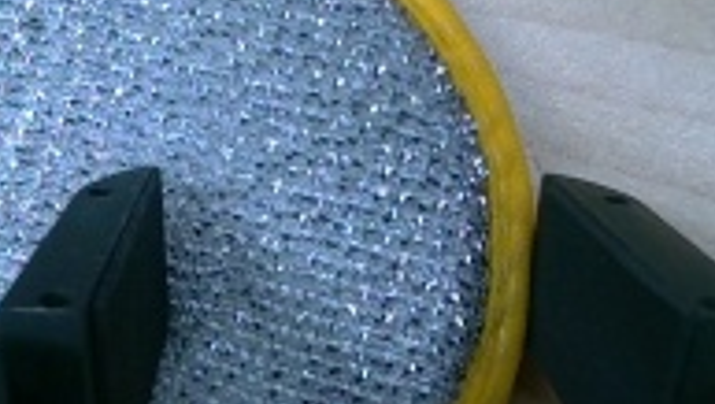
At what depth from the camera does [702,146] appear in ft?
0.399

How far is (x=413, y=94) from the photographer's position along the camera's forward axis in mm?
108

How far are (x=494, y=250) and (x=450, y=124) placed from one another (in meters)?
0.017

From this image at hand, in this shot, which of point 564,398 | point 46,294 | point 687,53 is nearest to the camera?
point 46,294

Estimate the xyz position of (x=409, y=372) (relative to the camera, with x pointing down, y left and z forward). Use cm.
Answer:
(2.1, -0.6, 10.0)

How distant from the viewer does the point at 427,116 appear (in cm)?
10.7

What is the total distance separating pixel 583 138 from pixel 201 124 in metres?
0.057

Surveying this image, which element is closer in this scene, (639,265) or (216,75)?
(639,265)

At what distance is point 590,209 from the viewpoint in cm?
8.8

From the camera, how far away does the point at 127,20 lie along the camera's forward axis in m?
0.117

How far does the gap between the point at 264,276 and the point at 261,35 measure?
3.4 cm

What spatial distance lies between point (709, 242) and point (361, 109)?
2.10 inches

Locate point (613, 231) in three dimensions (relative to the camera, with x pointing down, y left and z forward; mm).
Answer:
(3, -25, 83)

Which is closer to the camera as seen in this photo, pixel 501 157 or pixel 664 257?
pixel 664 257

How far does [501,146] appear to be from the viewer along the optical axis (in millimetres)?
108

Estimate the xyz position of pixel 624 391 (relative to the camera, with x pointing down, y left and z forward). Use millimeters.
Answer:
(18, -25, 78)

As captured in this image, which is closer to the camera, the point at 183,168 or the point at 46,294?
the point at 46,294

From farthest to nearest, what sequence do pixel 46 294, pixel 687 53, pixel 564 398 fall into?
pixel 687 53, pixel 564 398, pixel 46 294

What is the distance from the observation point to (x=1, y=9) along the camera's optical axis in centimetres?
12.1

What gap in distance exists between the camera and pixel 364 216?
0.344 ft

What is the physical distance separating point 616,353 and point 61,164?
7.7 centimetres

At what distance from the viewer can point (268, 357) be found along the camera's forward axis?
0.339ft
